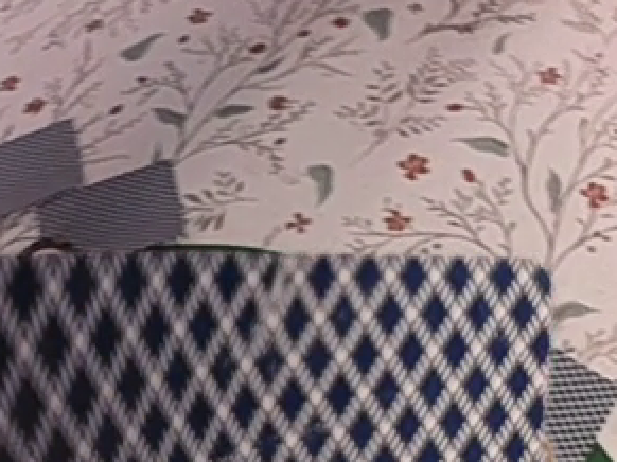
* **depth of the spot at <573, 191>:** 0.353 meters.
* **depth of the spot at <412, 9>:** 0.449 meters.
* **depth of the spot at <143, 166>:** 0.405 meters.
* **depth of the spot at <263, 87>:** 0.427 meters.
